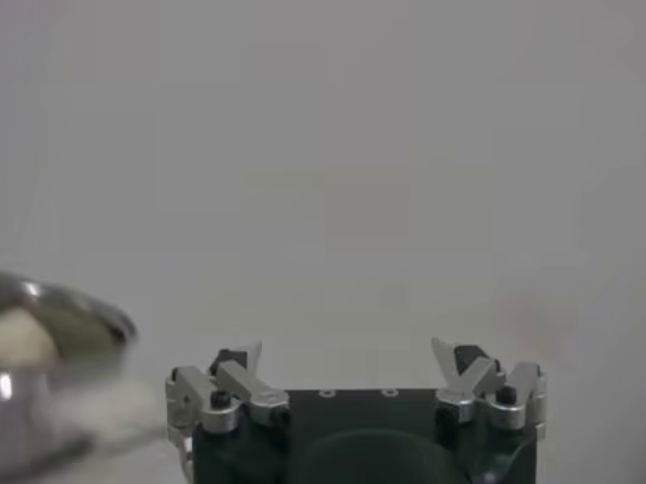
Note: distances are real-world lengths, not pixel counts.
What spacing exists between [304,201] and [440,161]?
21.0 cm

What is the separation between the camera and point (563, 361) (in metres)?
0.579

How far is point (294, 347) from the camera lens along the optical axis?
647 mm

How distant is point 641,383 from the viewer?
558 mm

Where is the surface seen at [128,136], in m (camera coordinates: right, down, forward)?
(-0.293, -0.159, 0.657)

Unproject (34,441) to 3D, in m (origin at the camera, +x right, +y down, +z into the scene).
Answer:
(-0.175, 0.121, 0.261)

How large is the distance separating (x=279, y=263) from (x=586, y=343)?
44.4 centimetres

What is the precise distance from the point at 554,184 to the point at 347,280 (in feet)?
1.062

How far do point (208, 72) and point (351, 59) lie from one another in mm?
216

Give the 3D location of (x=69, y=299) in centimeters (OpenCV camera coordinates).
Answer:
(-27.0, 6.1, 46.0)

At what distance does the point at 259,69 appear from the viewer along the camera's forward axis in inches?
25.83

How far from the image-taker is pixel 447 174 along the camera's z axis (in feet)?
2.084

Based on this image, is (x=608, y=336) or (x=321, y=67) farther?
(x=321, y=67)

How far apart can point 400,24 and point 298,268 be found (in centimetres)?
39.7

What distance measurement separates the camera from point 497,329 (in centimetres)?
59.9

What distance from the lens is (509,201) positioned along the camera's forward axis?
615mm

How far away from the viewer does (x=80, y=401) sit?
27.3 cm

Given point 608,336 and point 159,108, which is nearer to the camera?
point 608,336

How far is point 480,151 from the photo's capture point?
2.070ft

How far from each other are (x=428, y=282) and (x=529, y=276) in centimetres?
13.9
